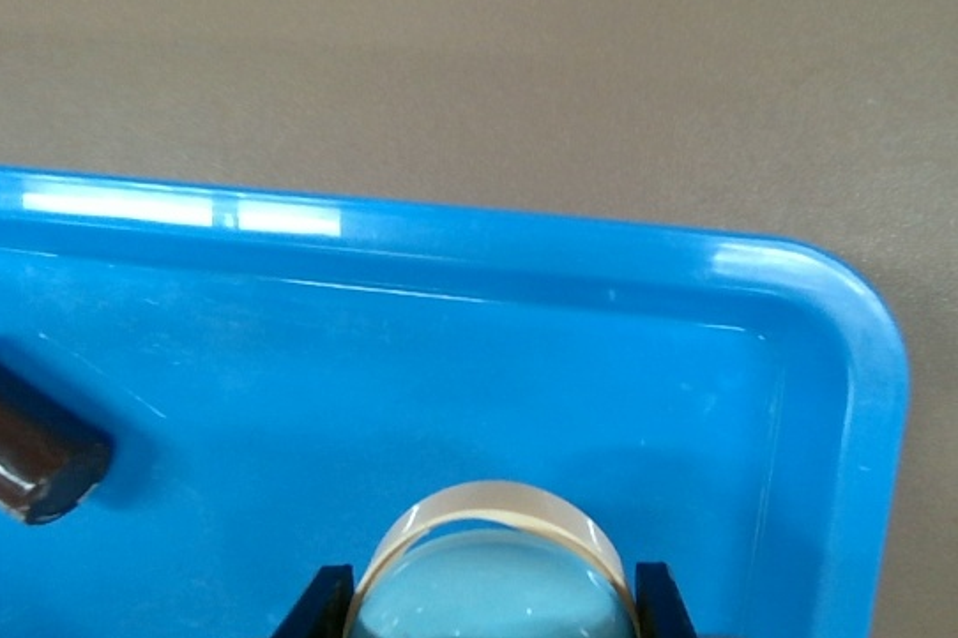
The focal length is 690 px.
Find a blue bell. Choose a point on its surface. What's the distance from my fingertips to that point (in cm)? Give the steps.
Where the fingertips would meet: at (492, 591), depth ≈ 16.4 cm
Blue bell: at (494, 622), depth ≈ 12.2 cm
Forward = object depth − fingertip depth = 12.2 − 16.4 = -4.2 cm
Right of the fingertips ≈ 0.3 cm
Down from the fingertips ≈ -1.0 cm
Total distance = √(forward² + right² + down²) = √((-4.2)² + 0.3² + (-1.0)²) = 4.3 cm
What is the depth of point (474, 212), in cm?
16.5
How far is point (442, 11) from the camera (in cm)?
19.3
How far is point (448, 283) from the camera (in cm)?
19.2
